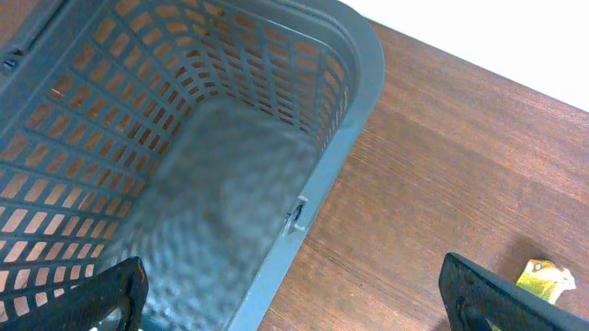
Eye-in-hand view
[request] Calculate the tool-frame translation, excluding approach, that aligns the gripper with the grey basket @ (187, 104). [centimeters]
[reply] left: 17.4; down: 4.9
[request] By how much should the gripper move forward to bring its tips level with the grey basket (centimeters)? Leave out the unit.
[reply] 40.1
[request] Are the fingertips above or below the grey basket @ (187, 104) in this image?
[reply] below
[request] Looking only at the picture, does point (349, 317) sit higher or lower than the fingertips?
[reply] lower
